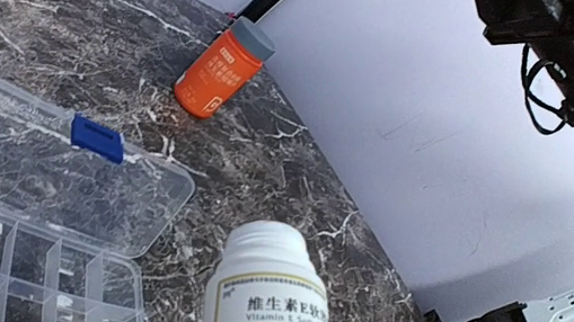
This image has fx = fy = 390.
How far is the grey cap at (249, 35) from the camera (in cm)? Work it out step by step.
True size: about 4.9 cm
Opposite edges: (235, 21), (270, 56)
Size in the image = sqrt((270 - 235)^2 + (56 - 21)^2) = 49 px
Distance = focal length * true size / size in the image = 390 * 4.9 / 49 = 39.0 cm
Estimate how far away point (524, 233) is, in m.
0.550
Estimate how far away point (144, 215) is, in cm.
20.0
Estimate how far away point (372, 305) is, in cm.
44.5
